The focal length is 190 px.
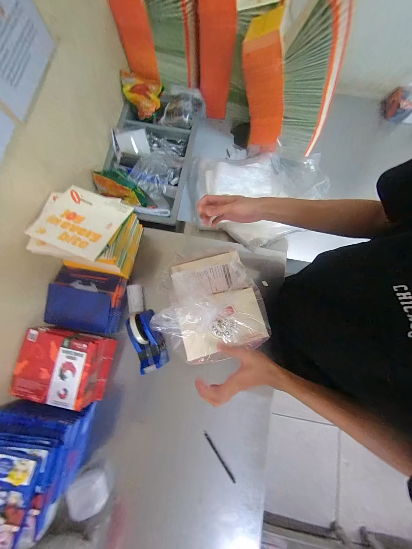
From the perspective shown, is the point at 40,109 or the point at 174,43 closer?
the point at 40,109

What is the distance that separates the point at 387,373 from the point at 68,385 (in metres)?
0.69

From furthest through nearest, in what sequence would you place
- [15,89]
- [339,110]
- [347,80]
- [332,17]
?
[339,110]
[347,80]
[332,17]
[15,89]

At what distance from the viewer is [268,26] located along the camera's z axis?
469 mm

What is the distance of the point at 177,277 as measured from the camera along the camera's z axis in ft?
1.49

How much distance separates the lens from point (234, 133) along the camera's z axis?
81.8cm

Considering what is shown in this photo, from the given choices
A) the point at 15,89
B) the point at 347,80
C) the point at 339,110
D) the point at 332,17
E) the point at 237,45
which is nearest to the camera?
the point at 15,89

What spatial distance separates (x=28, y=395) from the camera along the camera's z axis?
1.445 ft

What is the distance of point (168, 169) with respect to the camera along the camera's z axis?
624mm

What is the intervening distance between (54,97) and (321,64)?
2.185 feet

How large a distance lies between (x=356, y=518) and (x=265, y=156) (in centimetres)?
208.3

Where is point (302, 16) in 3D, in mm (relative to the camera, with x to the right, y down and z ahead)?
(211, -568, 412)

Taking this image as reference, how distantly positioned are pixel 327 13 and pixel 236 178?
1.211 ft

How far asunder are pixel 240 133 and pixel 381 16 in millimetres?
508

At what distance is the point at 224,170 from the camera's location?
0.65 metres

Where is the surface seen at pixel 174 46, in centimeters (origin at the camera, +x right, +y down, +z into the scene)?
(-10.2, -74.9, 61.5)

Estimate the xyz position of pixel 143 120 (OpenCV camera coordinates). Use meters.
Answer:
(-0.226, -0.561, 0.683)

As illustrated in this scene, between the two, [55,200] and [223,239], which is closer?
[55,200]

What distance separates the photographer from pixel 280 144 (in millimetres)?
701

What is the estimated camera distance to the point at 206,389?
1.082ft

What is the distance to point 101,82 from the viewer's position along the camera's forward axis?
0.58 meters

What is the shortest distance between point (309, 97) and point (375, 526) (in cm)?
218.2

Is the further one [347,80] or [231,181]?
[347,80]
